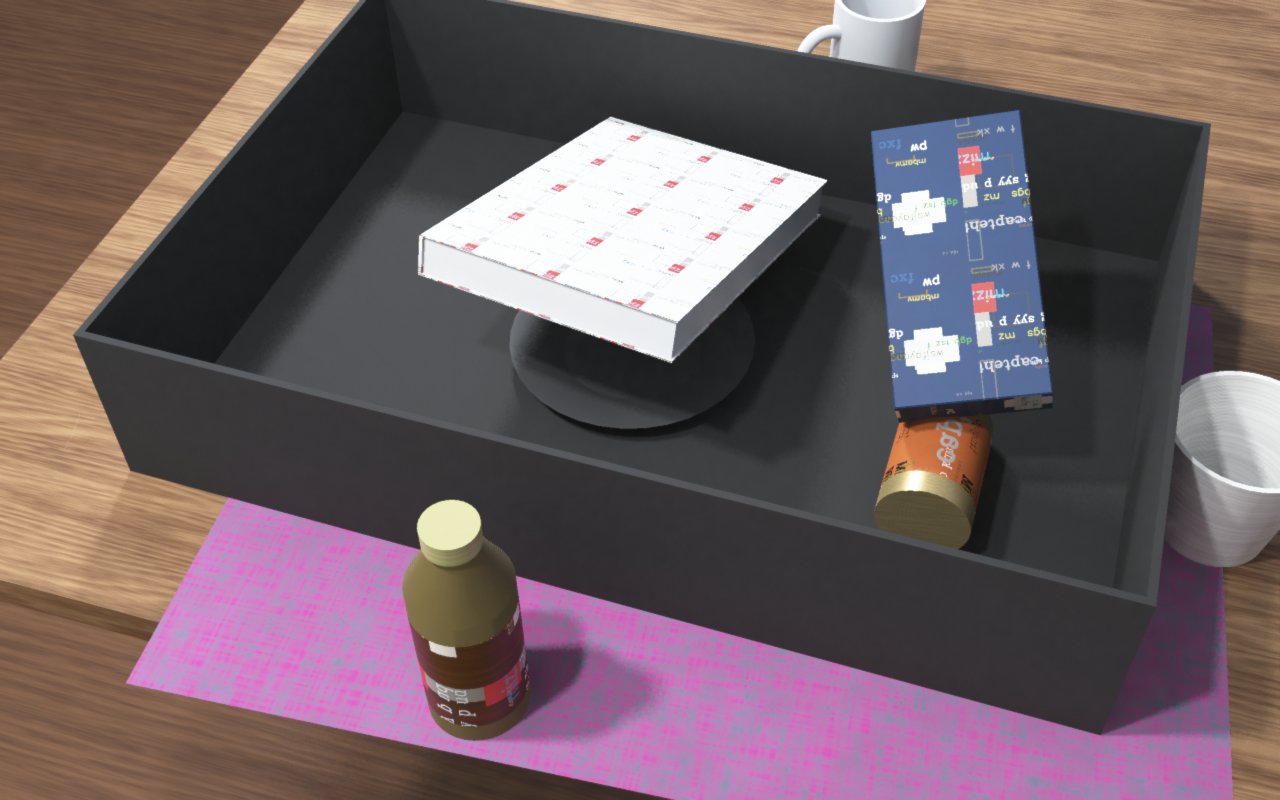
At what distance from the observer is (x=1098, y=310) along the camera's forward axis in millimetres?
992

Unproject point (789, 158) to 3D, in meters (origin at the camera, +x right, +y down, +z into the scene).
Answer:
(0.111, -0.179, 1.067)

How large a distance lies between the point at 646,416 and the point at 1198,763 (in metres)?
0.38

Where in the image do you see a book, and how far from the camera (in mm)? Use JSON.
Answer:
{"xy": [625, 235], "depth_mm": 886}

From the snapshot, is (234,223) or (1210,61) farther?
(1210,61)

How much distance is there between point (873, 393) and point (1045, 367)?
15.0 cm

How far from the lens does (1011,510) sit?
2.867ft

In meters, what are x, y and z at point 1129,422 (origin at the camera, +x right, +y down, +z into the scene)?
(0.313, 0.014, 0.921)

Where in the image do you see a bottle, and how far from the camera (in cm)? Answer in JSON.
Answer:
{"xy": [466, 625], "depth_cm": 69.8}

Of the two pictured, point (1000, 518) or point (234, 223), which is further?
point (234, 223)

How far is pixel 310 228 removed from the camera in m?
1.05

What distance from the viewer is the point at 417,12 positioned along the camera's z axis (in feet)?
3.55

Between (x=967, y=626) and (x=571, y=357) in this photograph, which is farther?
(x=571, y=357)

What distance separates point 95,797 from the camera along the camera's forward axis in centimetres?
160.0

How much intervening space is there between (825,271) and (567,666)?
366 mm

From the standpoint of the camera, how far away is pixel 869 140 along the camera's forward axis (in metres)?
1.03

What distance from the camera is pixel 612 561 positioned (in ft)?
2.64

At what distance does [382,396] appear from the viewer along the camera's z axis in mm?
946

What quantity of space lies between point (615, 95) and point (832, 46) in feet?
0.56
